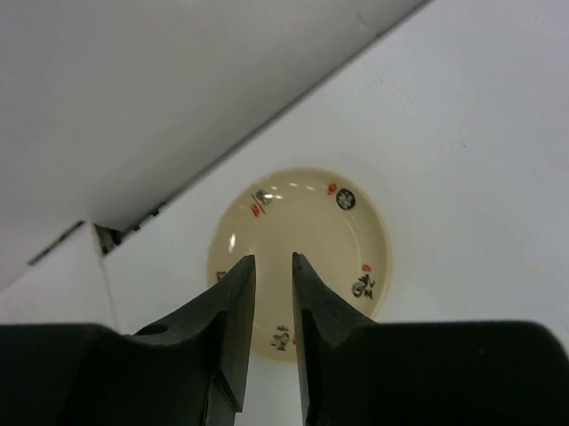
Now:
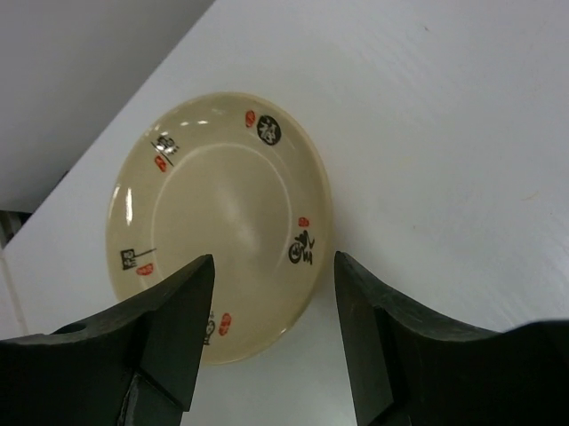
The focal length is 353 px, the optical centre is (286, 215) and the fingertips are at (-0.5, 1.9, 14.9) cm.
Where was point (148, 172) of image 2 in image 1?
[245, 216]
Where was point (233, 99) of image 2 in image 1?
[321, 174]
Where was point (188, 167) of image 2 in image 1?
[278, 216]
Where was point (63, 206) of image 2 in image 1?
[162, 229]
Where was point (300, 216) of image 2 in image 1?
[363, 264]
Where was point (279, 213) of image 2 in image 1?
[349, 259]
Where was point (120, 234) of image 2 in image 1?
[218, 259]
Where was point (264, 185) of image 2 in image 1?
[338, 237]
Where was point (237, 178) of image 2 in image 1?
[317, 230]
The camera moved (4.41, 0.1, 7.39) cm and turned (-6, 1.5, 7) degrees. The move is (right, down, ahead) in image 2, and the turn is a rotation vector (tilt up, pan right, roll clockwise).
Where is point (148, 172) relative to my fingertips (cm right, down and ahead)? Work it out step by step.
In image 1: (245, 216)
Lens distortion: small
Without the rotation = (245, 216) rotated by (6, -1.5, -7) degrees = (234, 185)
Disparity in x = 234 − 148 = 86 px
Pixels from centre = 234 − 286 = -52 px
Depth = (focal length × move right − pixels from centre × move ahead) / disparity = (353 × 4.41 − (-52) × 7.39) / 86 = (1556.73 − (-384.28)) / 86 = 1941.01 / 86 = 22.6 cm
Right of the camera = (x − centre x) × depth / focal length = (148 − 286) × 22.6 / 353 = -8.8 cm
Down from the camera = (y − centre y) × depth / focal length = (172 − 215) × 22.6 / 353 = -2.8 cm
From the fingertips = (right, down, depth) − fingertips = (-8.8, -2.8, 22.6) − (-0.5, 1.9, 14.9) = (-8.3, -4.7, 7.7) cm
Would closing now pinch that exact spot? no
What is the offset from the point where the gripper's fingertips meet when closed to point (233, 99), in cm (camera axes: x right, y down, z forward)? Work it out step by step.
In image 1: (321, 174)
Lens distortion: small
Without the rotation = (321, 174) rotated by (6, -1.5, -7) degrees = (305, 133)
Disparity in x = 305 − 233 = 72 px
Pixels from centre = 305 − 286 = 19 px
Depth = (focal length × move right − pixels from centre × move ahead) / disparity = (353 × 4.41 − 19 × 7.39) / 72 = (1556.73 − 140.41) / 72 = 1416.32 / 72 = 19.7 cm
Right of the camera = (x − centre x) × depth / focal length = (233 − 286) × 19.7 / 353 = -3.0 cm
Down from the camera = (y − centre y) × depth / focal length = (99 − 215) × 19.7 / 353 = -6.5 cm
From the fingertips = (right, down, depth) − fingertips = (-3.0, -6.5, 19.7) − (-0.5, 1.9, 14.9) = (-2.5, -8.4, 4.8) cm
Would closing now pinch that exact spot? no
